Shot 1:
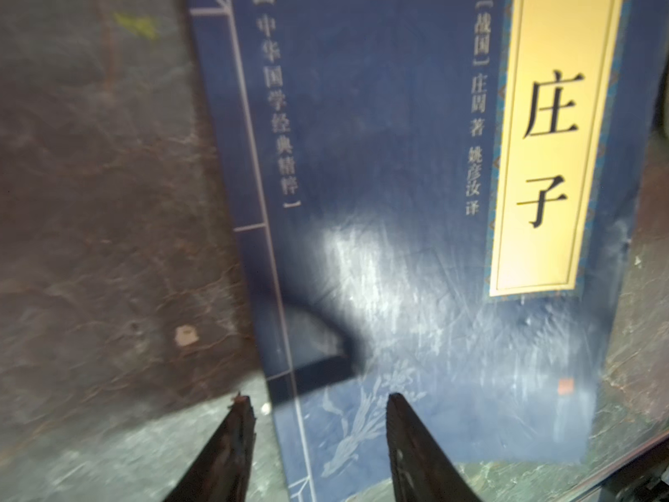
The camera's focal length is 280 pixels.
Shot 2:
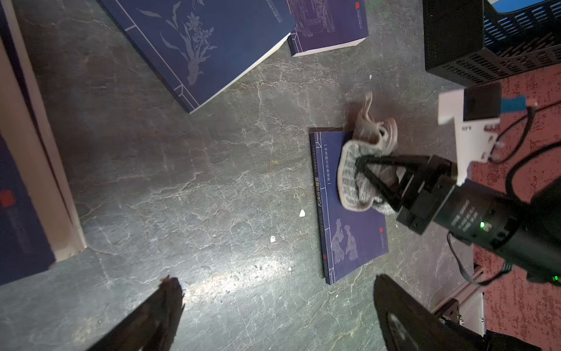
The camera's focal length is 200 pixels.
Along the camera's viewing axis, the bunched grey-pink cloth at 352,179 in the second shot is 0.276 m out.
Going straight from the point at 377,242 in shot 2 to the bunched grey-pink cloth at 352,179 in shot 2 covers 0.112 m.
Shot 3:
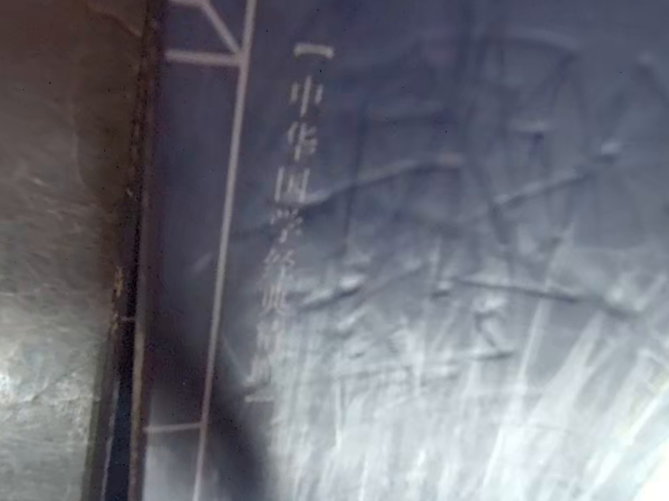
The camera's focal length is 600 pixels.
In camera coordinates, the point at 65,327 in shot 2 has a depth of 0.139 m.
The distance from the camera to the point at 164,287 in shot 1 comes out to 0.086 m.
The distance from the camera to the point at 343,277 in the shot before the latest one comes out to 0.270 m.
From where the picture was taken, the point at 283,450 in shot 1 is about 0.110 m away.
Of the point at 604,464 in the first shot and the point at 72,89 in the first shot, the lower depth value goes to the point at 72,89 in the first shot.
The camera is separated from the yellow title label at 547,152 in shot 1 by 0.097 m.
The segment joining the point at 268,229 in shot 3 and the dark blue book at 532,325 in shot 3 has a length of 0.043 m.
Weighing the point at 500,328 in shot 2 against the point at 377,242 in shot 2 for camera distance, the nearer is the point at 377,242 in shot 2.
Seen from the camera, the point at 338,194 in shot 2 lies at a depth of 0.267 m.
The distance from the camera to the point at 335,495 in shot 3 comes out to 0.103 m.
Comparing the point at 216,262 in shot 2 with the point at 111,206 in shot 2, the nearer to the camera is the point at 111,206 in shot 2.
